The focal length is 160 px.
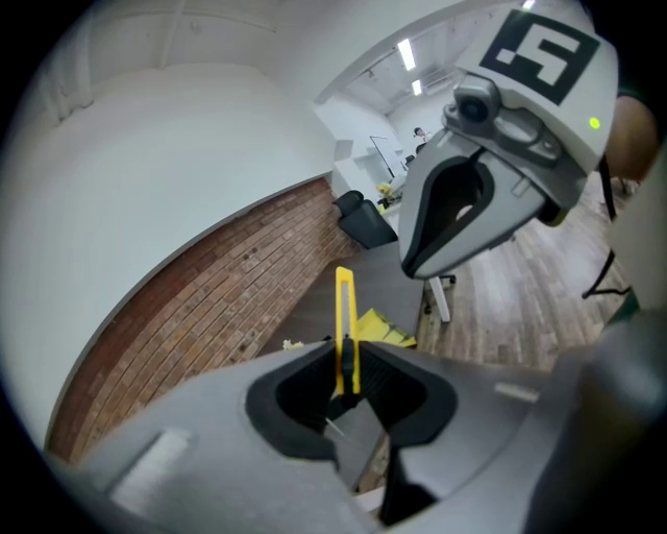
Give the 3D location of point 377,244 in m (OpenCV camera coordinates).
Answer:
(0.338, -0.174, 1.335)

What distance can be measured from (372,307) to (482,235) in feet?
1.847

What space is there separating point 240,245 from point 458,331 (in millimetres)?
1575

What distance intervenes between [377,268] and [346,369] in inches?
28.96

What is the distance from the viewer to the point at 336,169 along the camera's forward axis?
141.5 cm

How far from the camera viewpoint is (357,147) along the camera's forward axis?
1.960 m

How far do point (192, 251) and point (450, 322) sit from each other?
174.5cm

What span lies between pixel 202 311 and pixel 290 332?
0.484 meters

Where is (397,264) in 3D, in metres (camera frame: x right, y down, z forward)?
(0.285, -0.001, 0.736)

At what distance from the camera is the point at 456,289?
1.190 metres

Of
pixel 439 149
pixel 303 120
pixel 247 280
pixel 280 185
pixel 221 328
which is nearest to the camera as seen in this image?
pixel 439 149

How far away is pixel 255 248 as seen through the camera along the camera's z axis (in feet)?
3.058

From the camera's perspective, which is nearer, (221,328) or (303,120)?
(221,328)

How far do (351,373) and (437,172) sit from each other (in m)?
0.159

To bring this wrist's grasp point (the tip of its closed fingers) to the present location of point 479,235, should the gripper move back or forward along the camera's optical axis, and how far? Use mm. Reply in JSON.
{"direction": "back", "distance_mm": 36}

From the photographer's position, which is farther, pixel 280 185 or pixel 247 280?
pixel 280 185

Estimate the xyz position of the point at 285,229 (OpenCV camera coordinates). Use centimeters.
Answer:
(-39.3, -25.5, 110.6)

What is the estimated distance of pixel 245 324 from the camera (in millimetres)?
794

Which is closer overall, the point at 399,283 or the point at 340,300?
the point at 340,300

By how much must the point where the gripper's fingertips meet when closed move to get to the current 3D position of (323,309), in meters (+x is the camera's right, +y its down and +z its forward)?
(-0.086, 0.178, 0.686)

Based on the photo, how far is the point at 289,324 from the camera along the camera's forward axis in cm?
86.4

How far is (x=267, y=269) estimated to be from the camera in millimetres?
960

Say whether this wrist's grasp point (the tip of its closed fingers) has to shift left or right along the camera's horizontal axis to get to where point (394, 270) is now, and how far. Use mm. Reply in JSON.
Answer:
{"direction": "right", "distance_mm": 252}

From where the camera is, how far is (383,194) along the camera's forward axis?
1.624m

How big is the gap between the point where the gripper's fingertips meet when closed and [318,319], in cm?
67.9

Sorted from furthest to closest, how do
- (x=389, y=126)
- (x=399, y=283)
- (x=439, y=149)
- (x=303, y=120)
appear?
(x=389, y=126)
(x=303, y=120)
(x=399, y=283)
(x=439, y=149)

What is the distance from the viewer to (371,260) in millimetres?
922
